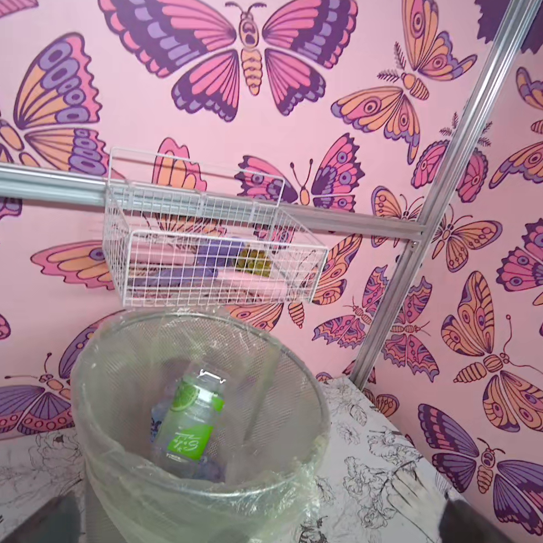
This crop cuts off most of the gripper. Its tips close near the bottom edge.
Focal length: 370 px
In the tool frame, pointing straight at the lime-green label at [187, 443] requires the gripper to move down.
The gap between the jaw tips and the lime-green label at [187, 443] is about 348mm.
